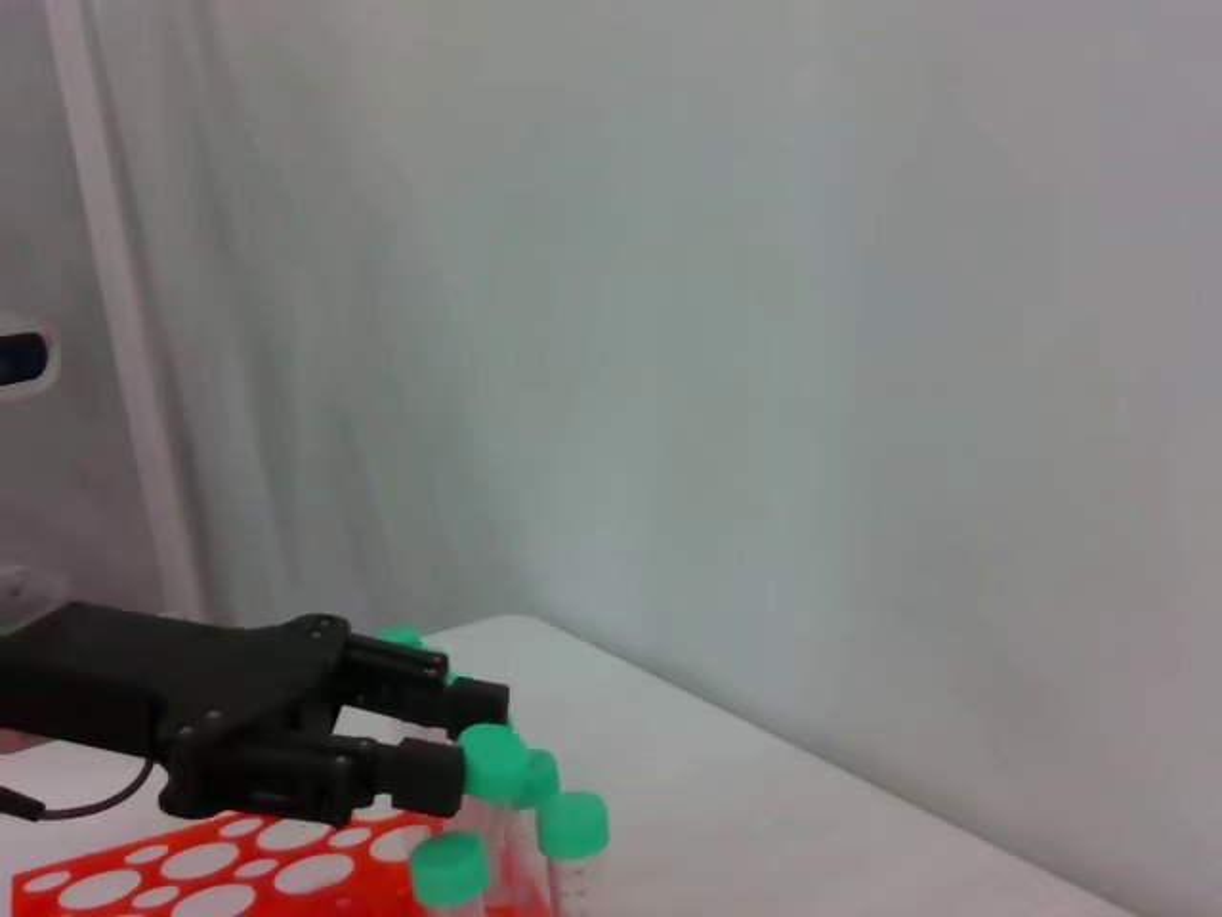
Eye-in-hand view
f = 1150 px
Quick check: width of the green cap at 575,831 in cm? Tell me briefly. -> Something like 2.0 cm.
